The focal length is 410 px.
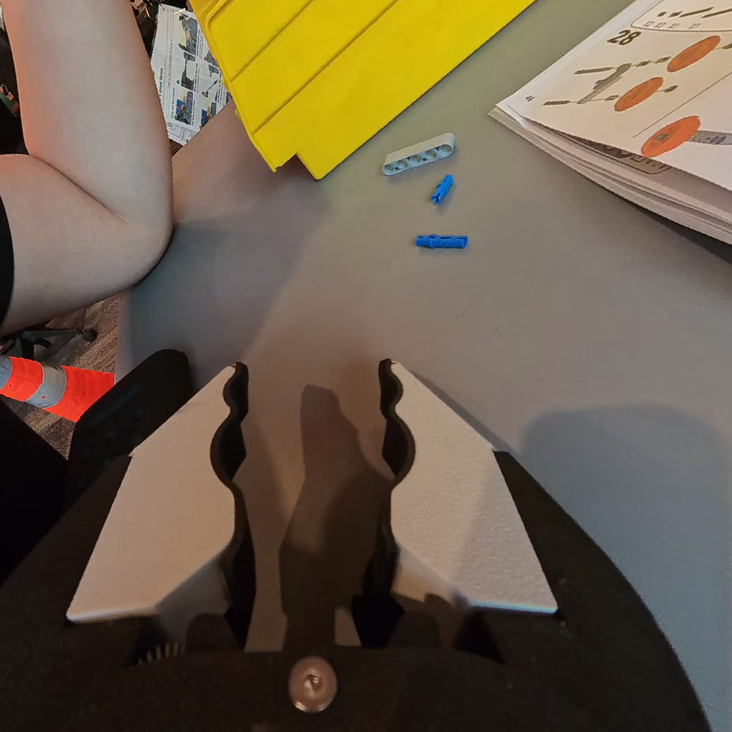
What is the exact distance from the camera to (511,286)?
0.562 ft

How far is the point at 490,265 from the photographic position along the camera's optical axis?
18.1cm

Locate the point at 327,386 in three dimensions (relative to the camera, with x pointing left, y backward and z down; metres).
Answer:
(0.019, -0.189, 0.010)

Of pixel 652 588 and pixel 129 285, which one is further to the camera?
pixel 129 285

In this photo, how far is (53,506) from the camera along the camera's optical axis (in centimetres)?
20.9

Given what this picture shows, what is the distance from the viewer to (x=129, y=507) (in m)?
0.072

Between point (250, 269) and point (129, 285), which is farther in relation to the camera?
point (129, 285)

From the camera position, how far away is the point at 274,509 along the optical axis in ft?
0.550

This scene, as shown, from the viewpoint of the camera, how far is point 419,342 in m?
0.178

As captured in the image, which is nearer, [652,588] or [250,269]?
[652,588]

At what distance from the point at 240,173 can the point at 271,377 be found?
22.8cm

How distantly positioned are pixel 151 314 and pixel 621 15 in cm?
32.2

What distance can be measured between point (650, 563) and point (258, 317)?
8.11 inches

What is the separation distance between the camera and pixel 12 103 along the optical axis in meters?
2.726

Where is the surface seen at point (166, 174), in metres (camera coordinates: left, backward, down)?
(0.162, -0.324, -0.152)

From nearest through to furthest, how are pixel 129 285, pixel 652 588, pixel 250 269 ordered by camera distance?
pixel 652 588 < pixel 250 269 < pixel 129 285

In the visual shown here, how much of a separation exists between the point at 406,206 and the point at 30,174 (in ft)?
0.866

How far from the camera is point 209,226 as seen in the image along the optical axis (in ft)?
1.086

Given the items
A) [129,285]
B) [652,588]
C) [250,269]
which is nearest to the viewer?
[652,588]

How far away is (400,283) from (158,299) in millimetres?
216

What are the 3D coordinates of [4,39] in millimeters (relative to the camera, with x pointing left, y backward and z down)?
(1646, -1795, -1472)

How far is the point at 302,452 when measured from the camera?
0.176 metres

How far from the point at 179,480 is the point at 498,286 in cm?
14.1
